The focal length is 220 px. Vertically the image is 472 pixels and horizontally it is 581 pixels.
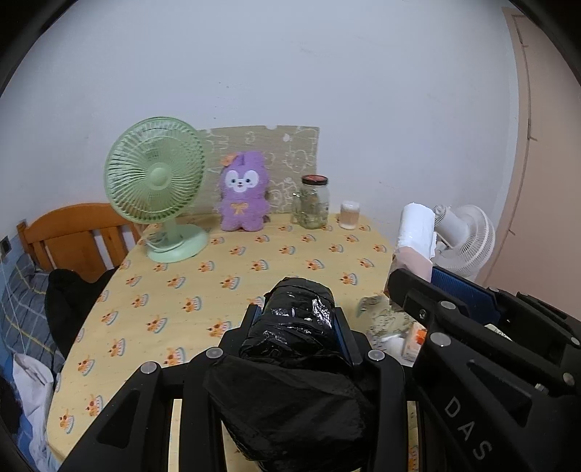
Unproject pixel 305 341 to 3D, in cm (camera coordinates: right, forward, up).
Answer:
(0.5, 8.3, -3.4)

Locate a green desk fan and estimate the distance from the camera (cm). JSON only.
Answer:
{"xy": [154, 182], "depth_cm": 33.5}

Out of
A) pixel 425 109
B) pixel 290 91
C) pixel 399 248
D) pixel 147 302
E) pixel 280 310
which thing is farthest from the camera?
pixel 425 109

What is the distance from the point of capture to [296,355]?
7.6 centimetres

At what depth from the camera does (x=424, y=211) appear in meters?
0.149

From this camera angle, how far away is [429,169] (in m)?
0.681

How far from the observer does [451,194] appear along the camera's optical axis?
2.432ft

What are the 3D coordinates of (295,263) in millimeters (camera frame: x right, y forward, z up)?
(5, 483, -21)

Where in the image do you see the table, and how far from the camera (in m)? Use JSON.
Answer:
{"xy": [236, 283], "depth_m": 0.421}

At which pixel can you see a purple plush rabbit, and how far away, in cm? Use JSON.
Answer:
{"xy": [242, 192], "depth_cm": 56.0}

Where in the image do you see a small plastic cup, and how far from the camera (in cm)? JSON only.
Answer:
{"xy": [349, 215], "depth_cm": 61.7}

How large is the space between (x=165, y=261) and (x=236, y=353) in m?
0.481

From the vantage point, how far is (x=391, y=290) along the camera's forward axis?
0.376 ft

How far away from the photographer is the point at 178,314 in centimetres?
34.3

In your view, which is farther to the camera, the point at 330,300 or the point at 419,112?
the point at 419,112

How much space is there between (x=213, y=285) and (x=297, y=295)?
13.70 inches

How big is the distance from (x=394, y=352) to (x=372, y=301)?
0.288 feet

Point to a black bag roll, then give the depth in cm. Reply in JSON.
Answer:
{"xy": [298, 316], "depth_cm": 9.6}

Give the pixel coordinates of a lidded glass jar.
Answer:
(311, 203)

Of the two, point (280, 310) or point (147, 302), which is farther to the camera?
point (147, 302)

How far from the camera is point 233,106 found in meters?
0.515

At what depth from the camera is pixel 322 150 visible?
0.622 meters
